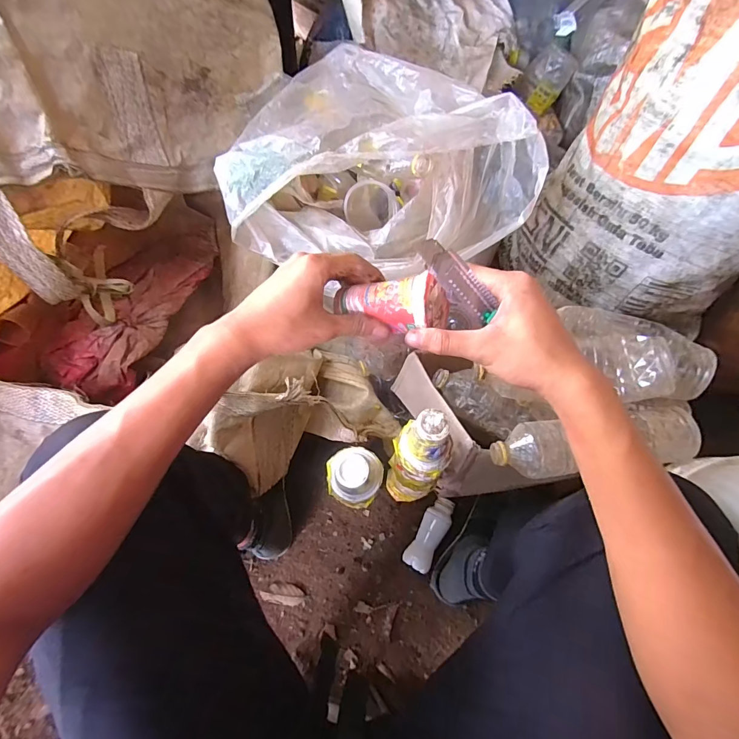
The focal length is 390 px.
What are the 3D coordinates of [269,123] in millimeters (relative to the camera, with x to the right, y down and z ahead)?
(-164, -405, 646)

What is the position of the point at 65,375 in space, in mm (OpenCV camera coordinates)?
(-509, 10, 658)

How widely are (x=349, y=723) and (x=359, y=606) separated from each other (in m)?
0.341

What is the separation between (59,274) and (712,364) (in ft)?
3.089

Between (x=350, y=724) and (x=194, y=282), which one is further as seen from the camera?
(x=194, y=282)

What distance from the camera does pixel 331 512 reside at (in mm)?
797

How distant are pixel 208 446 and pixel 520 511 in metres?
0.488

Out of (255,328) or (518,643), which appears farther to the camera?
(518,643)

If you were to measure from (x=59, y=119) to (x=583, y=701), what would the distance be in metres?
0.996

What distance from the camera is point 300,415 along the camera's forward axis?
685mm

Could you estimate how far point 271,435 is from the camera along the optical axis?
0.657m

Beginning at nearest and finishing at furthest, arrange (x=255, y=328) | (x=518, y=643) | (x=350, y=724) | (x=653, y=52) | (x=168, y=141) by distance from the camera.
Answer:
(x=255, y=328)
(x=518, y=643)
(x=350, y=724)
(x=653, y=52)
(x=168, y=141)

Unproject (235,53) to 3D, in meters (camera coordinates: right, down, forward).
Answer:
(-0.278, -0.657, 0.817)

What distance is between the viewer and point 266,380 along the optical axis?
0.671 meters

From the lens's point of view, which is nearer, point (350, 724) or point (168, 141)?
point (350, 724)

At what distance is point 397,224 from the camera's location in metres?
0.581

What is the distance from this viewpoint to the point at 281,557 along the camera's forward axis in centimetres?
77.5

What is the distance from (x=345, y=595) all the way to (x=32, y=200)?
853 millimetres

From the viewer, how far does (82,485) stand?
26.1 cm

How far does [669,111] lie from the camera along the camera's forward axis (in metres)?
0.539

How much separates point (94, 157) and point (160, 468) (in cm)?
61.5

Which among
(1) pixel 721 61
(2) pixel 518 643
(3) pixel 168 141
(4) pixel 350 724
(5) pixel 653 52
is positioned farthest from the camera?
(3) pixel 168 141

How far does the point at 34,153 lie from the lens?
0.571 m
